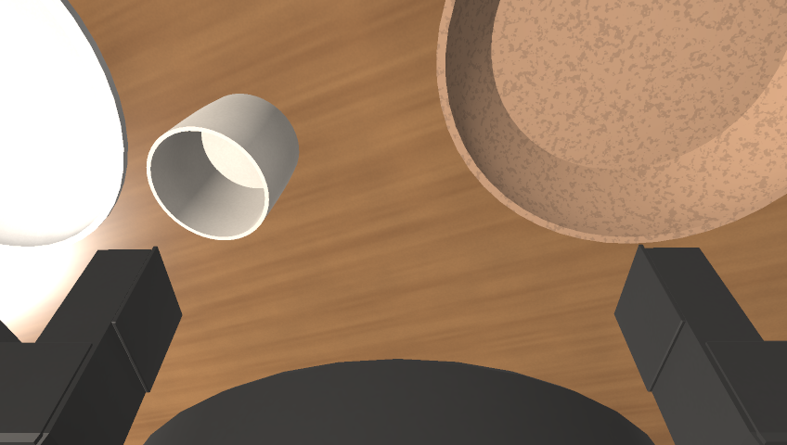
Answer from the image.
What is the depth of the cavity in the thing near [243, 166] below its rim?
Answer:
3.3 cm
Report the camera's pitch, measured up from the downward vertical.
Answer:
33°
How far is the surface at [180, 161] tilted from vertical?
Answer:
2°
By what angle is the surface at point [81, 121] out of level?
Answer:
0°
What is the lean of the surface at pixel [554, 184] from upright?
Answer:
34°
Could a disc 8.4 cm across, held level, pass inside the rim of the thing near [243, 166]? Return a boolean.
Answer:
False
